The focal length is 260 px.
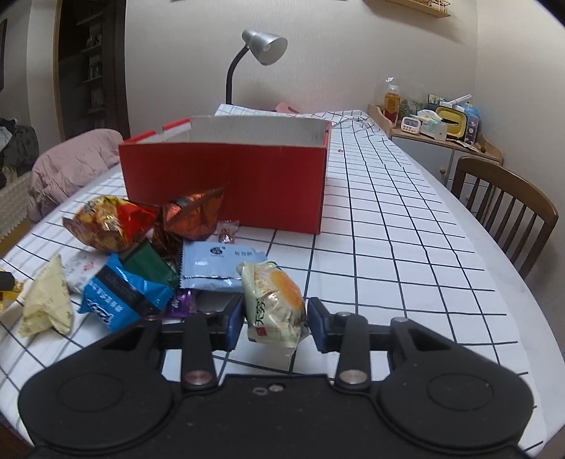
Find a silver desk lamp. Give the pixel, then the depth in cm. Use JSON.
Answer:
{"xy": [265, 45], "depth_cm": 73.0}

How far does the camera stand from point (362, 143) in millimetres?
740

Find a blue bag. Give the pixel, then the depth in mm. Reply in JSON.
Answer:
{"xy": [124, 292], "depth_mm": 173}

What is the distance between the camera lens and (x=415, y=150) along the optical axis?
84.9 centimetres

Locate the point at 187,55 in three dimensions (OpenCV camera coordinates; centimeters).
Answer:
(-43.1, -88.8, 97.9)

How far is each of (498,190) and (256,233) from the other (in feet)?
3.156

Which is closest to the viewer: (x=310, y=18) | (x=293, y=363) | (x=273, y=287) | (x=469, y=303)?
(x=273, y=287)

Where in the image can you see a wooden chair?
(513, 182)

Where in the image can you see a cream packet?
(46, 300)

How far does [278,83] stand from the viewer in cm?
105.9

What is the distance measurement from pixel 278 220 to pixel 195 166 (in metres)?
0.117

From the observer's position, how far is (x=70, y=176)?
2.590 feet

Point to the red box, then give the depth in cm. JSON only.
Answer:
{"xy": [225, 180], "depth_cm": 28.7}

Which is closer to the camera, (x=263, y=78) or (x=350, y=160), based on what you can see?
(x=350, y=160)

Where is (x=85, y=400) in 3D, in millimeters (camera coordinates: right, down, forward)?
(-43, 36, 38)

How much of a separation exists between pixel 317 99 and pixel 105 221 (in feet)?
3.673

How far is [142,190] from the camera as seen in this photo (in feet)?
1.065

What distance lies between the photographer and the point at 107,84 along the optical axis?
1.966 m

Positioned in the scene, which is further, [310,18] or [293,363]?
[310,18]

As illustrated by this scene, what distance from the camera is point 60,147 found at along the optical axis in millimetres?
818

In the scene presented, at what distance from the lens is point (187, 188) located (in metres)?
0.306

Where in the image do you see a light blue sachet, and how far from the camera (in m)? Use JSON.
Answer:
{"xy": [215, 268], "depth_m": 0.217}

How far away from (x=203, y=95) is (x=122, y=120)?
1744 mm
